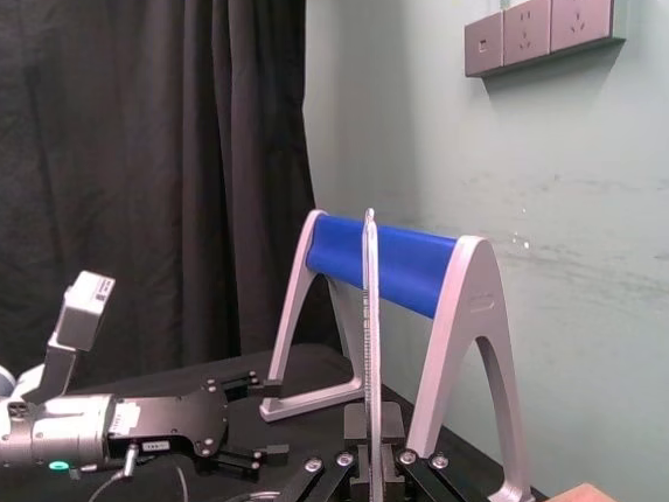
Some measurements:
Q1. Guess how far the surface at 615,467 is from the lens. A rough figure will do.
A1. Its depth is about 66 cm.

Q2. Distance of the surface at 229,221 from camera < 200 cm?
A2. yes

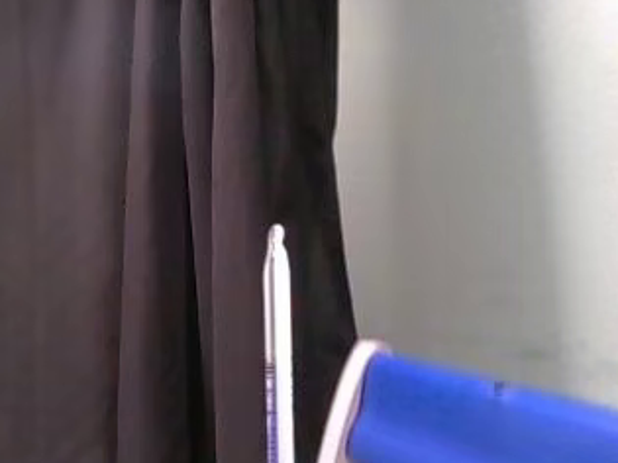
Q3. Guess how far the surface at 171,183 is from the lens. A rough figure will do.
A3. Its depth is about 101 cm.

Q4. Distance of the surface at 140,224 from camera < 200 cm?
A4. yes

